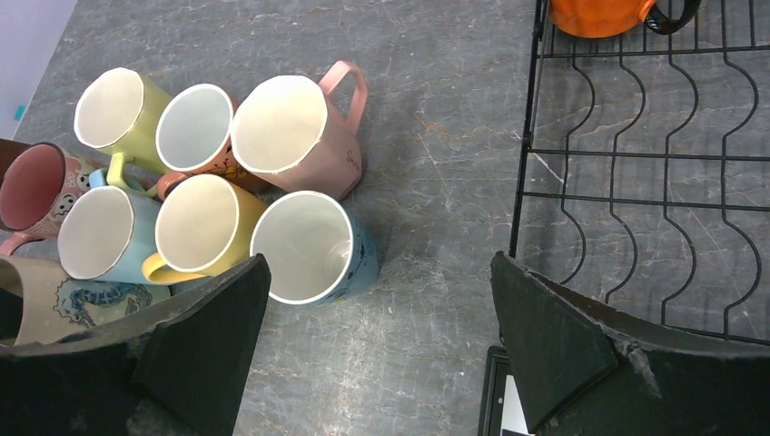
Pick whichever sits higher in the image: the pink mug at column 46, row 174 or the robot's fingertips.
the pink mug at column 46, row 174
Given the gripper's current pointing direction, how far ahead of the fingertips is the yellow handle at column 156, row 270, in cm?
9.4
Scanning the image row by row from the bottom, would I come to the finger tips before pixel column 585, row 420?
no
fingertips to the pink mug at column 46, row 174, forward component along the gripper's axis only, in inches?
6.9
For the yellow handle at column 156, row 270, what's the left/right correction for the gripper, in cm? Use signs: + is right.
-19.1
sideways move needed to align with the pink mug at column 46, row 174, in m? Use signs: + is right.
-0.307
